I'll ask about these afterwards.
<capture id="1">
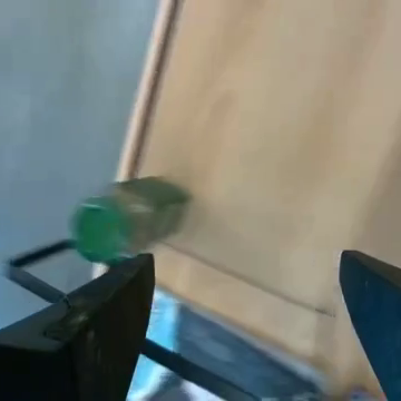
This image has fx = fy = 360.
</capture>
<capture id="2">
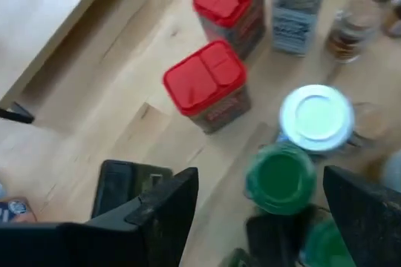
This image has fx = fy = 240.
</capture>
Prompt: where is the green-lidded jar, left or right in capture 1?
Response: left

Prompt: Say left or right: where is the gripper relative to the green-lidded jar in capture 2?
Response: left

